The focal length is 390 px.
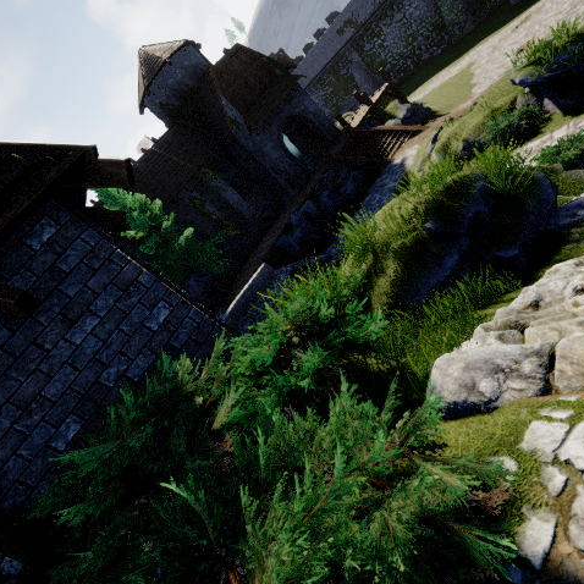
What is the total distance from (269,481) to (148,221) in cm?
2151

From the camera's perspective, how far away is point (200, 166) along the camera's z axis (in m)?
26.9

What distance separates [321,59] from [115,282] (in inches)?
2198

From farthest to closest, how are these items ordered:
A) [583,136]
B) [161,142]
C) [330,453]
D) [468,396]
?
[161,142]
[583,136]
[468,396]
[330,453]

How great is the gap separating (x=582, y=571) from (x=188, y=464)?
2.34 m

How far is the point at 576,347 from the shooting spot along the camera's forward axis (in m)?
2.30

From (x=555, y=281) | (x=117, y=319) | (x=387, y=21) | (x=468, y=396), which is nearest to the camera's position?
(x=468, y=396)

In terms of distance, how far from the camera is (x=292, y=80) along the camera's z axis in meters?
27.5

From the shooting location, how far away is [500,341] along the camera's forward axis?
3.01 m

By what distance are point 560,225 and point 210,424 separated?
18.7ft

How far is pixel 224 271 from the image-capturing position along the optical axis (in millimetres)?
23997

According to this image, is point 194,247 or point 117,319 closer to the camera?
point 117,319

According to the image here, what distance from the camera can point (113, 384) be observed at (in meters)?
4.54

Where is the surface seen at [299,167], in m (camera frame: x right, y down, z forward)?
(0.60, -8.58, 27.72)

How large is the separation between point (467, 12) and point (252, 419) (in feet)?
158

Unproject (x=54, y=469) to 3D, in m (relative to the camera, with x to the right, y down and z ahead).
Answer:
(-2.52, 1.90, 4.17)

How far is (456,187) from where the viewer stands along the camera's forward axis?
6452mm

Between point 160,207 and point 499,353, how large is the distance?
2189cm

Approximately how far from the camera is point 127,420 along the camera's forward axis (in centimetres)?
334

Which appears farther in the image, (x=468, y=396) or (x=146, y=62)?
(x=146, y=62)

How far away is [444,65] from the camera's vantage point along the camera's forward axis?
1469 inches

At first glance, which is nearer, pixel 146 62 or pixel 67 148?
pixel 67 148

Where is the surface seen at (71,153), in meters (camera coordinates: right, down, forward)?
(-2.22, -1.39, 4.12)
